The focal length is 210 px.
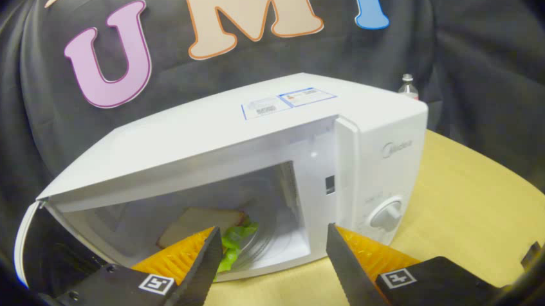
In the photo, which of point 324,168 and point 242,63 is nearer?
point 324,168

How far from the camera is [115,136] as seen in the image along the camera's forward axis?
28.1cm

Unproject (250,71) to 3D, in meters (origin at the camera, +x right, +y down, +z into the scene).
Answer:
(-0.057, -0.240, 0.496)

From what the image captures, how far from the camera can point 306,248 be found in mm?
262

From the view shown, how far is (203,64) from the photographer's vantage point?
453 millimetres

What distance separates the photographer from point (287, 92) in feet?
0.84

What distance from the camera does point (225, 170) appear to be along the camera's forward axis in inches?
5.82

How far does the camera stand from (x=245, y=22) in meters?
0.42

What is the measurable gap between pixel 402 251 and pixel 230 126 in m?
0.33

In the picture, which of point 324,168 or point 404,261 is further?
point 324,168

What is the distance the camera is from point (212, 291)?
252mm

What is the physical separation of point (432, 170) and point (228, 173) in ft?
1.57

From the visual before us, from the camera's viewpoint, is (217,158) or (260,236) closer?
(217,158)

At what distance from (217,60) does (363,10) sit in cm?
51.0

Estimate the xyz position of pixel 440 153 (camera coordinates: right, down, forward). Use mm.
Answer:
(457, 7, 424)

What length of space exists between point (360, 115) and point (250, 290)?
0.31 meters

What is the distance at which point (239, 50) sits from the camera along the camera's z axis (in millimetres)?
457
